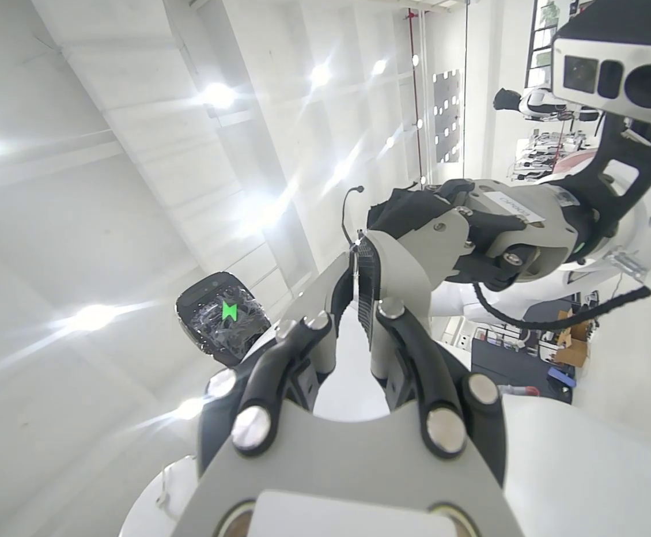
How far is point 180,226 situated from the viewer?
4.291m

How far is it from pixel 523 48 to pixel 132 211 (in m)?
7.488

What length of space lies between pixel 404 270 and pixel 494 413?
50 mm

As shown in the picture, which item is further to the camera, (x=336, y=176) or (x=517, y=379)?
(x=336, y=176)

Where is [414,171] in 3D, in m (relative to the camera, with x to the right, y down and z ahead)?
(2.486, -2.703, 6.649)

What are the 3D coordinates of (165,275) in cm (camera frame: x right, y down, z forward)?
(-249.9, 7.1, 439.1)

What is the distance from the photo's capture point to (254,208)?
15.935ft

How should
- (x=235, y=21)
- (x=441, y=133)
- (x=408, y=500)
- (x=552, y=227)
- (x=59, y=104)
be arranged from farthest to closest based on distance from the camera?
(x=441, y=133), (x=235, y=21), (x=59, y=104), (x=552, y=227), (x=408, y=500)

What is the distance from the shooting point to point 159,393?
4.726 metres

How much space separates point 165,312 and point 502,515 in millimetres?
5158

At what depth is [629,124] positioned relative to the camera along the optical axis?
0.115 meters

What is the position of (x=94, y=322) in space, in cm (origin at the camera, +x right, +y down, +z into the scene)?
(-315.7, 71.0, 403.1)

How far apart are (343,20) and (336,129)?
212.5 cm

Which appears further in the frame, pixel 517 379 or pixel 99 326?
pixel 99 326

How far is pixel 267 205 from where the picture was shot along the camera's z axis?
5.185 m

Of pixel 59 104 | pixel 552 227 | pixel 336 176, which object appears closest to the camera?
pixel 552 227

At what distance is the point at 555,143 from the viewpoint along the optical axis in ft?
12.710

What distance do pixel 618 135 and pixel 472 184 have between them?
8.1 cm

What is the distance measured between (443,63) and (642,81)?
7.813 metres

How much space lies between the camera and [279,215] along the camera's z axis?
5324mm

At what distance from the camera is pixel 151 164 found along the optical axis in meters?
3.882

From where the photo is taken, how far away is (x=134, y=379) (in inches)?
175.80
